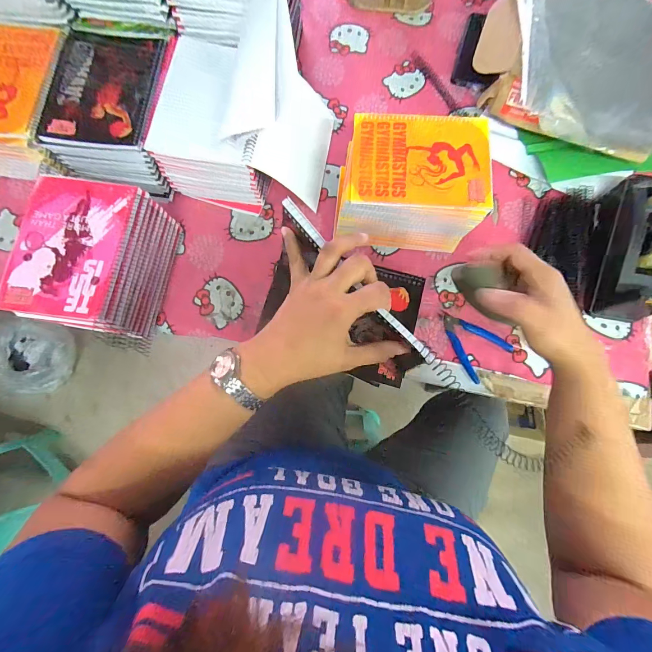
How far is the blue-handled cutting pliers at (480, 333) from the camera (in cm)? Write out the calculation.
Opposite edges: (444, 314), (513, 352)
Actual size parallel to the image plane ≈ 12.8 cm
Apparent size = √((513 − 444)² + (352 − 314)²) = 79 px
Focal length ≈ 330 px
Depth = focal length × actual size / apparent size = 330 × 12.8 / 79 = 53.5 cm
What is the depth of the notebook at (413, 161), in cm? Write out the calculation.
Opposite edges: (351, 159), (490, 163)
Actual size parallel to the image plane ≈ 20.3 cm
Apparent size = √((490 − 351)² + (163 − 159)²) = 139 px
Depth = focal length × actual size / apparent size = 330 × 20.3 / 139 = 48.2 cm
